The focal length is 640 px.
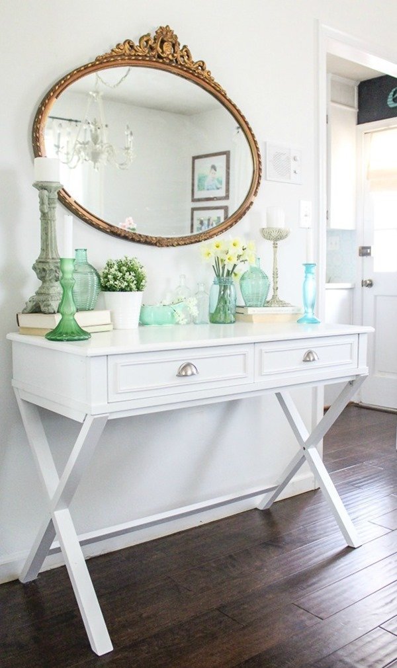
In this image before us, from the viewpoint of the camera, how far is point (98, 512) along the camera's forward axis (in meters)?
2.31

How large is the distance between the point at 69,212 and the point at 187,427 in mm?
955

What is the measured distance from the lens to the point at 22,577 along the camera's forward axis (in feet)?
6.87

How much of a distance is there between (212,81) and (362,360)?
1227 mm

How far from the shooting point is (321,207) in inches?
119

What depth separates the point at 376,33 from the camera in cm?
327

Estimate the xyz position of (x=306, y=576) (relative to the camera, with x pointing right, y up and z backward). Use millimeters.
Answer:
(368, -825, -2164)

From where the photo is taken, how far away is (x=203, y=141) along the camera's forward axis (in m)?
2.50

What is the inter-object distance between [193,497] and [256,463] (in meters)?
0.37

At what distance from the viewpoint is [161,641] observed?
1.77 metres

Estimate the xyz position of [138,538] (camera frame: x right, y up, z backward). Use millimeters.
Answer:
(-229, -779, -2428)

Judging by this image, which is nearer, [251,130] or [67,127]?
[67,127]

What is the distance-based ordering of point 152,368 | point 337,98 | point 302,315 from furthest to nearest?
point 337,98, point 302,315, point 152,368

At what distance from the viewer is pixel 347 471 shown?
10.8 feet

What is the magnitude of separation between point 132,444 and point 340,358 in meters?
0.83

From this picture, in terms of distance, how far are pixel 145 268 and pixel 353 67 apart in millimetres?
3025

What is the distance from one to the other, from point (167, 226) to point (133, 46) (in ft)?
2.10

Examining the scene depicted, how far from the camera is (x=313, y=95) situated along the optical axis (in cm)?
295

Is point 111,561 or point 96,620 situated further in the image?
point 111,561

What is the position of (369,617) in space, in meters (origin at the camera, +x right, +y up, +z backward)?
(0.51, -0.84, -1.89)

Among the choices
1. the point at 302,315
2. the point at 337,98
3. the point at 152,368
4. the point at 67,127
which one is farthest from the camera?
the point at 337,98

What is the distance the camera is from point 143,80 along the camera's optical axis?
2.30m
